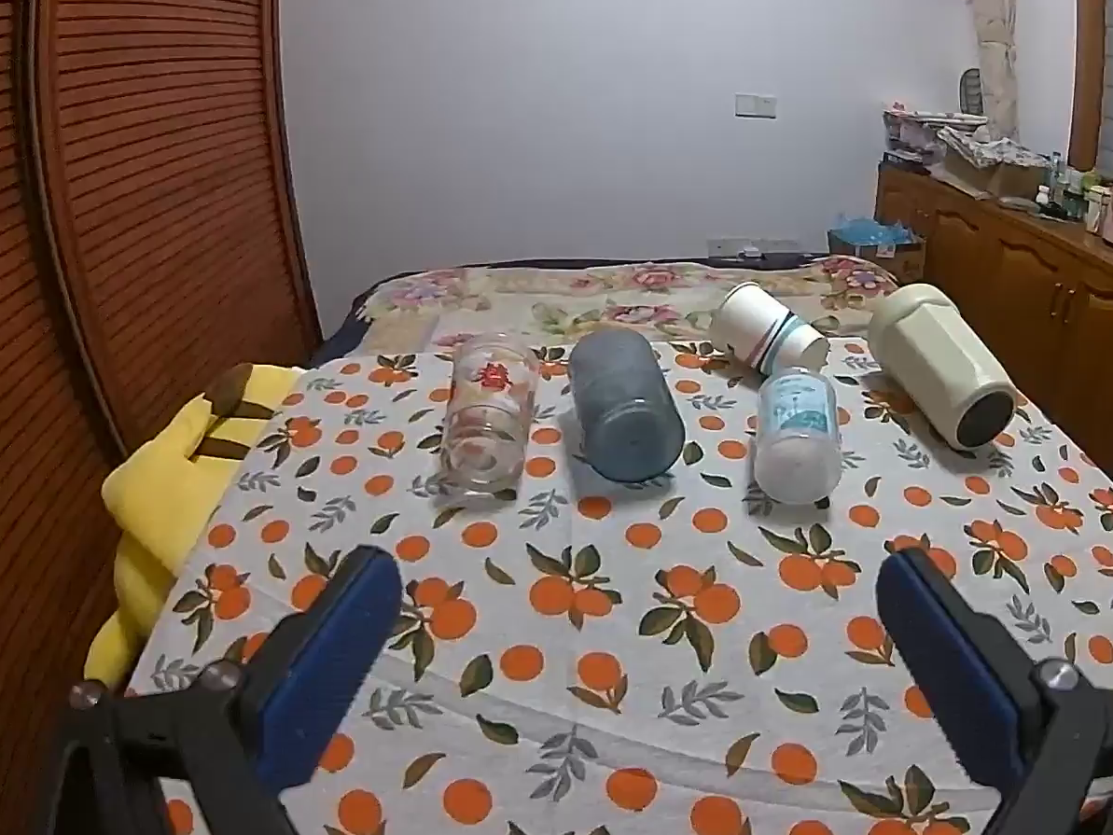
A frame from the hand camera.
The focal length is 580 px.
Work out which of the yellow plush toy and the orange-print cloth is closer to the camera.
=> orange-print cloth
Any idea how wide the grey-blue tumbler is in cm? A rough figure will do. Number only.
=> 6
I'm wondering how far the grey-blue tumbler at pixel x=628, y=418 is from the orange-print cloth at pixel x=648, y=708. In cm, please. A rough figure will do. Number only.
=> 17
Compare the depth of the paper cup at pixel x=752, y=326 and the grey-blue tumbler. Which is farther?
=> paper cup
